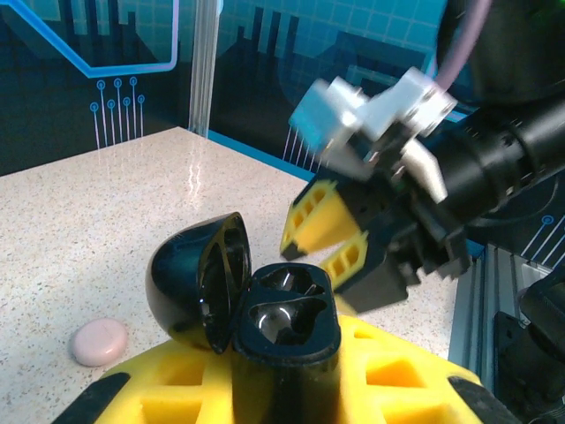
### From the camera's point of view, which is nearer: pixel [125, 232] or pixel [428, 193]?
pixel [428, 193]

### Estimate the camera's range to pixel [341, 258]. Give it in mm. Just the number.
198

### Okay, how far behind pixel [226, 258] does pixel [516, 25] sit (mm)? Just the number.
65

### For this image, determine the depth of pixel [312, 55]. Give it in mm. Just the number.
709

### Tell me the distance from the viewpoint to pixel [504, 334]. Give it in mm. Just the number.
462

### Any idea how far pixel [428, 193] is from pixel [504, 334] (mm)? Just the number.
400

